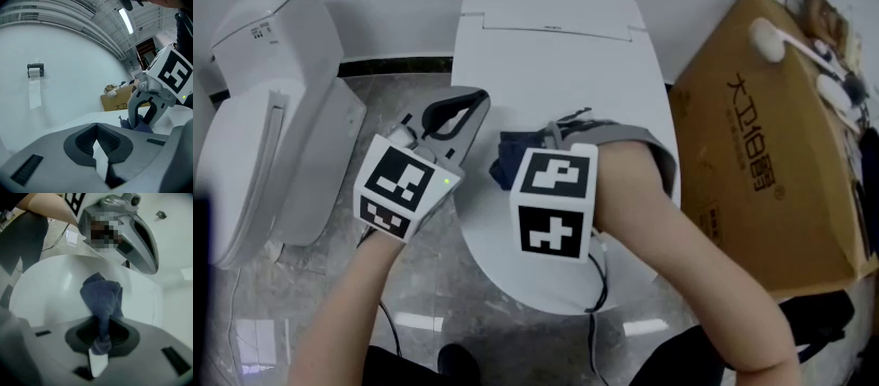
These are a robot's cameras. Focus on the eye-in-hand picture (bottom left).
[INFO] the cloth located at [103, 298] depth value (cm): 10.3
[INFO] camera distance difference pixel [95, 270] vs pixel [101, 300] (cm): 2.4
[INFO] pixel [139, 305]/pixel [69, 284] farther from lens: pixel [139, 305]
